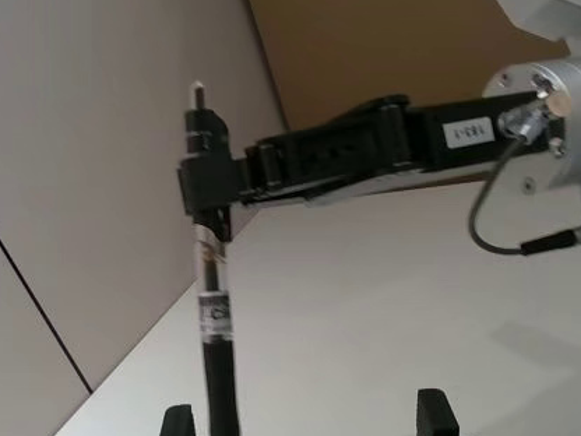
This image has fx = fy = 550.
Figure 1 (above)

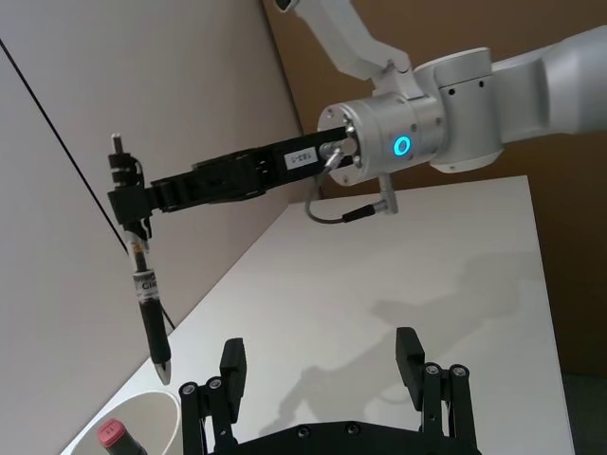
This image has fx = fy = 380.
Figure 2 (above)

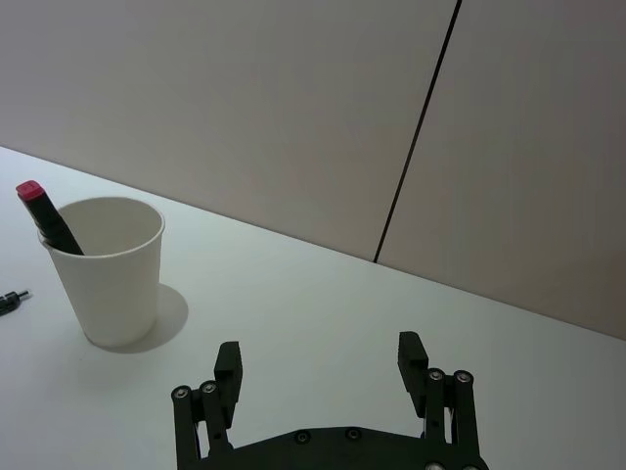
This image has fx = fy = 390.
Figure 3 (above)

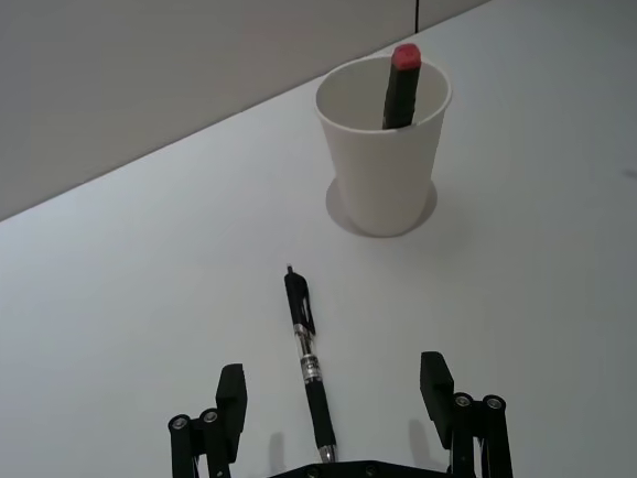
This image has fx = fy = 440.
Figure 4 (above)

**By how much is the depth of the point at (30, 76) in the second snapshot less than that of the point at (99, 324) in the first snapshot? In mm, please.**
167

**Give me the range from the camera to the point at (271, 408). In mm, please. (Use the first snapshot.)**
476

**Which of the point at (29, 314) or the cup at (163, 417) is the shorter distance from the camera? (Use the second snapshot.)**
cup at (163, 417)

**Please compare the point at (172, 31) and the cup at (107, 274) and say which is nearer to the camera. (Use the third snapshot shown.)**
cup at (107, 274)

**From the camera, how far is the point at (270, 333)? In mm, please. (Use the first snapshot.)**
584

